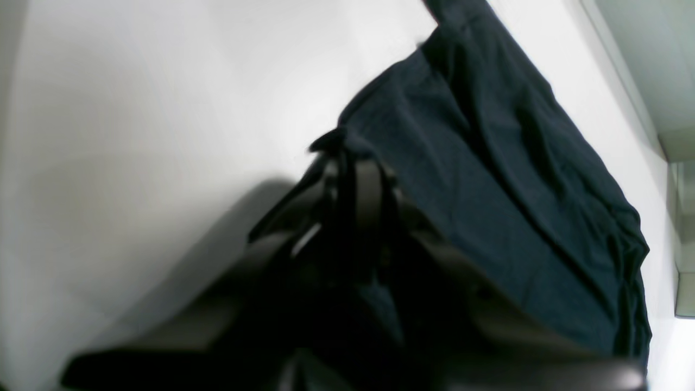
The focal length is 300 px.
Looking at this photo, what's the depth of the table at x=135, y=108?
About 0.156 m from the camera.
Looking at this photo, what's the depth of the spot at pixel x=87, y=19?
About 0.150 m from the camera.
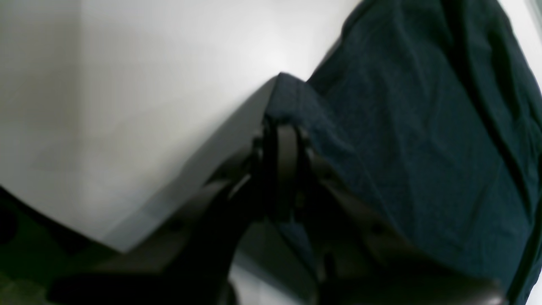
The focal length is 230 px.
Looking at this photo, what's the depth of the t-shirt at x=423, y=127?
About 0.213 m from the camera.
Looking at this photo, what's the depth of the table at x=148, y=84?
About 0.132 m from the camera.
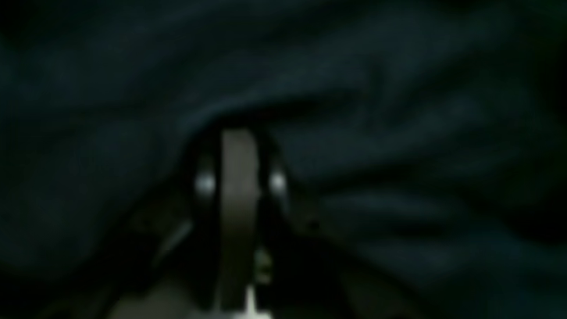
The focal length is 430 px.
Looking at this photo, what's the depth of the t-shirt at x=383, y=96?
About 0.150 m from the camera.
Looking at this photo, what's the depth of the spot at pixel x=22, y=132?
About 0.109 m from the camera.
